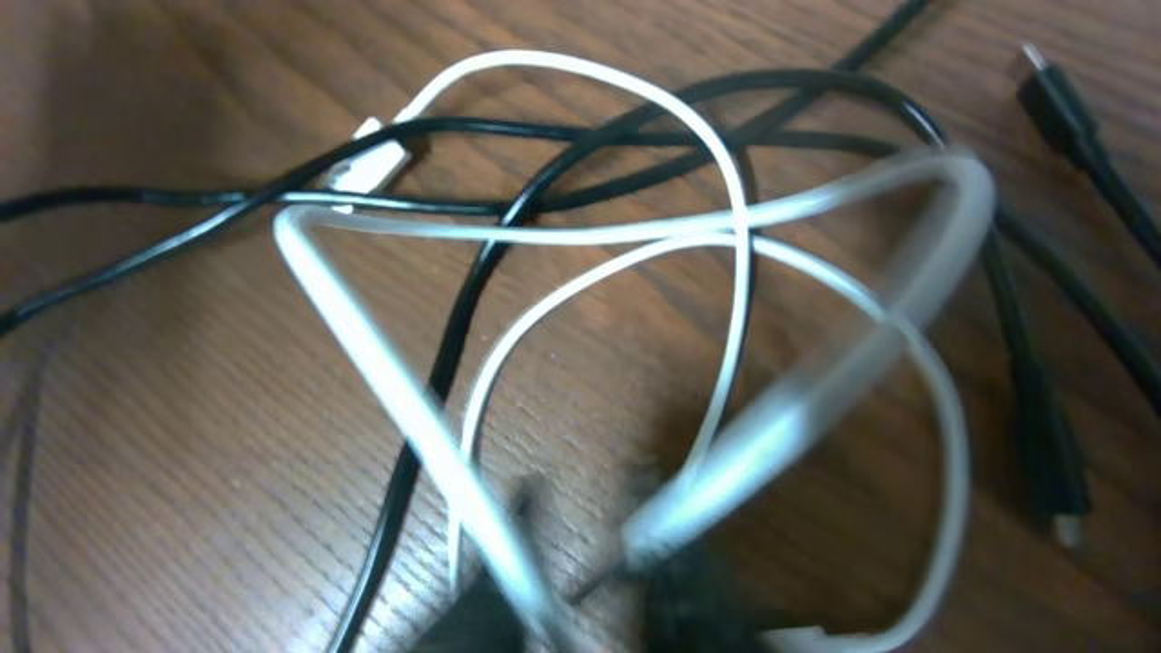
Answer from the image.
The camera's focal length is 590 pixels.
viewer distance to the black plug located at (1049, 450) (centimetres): 12.0
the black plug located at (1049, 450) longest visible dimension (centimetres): 3.8
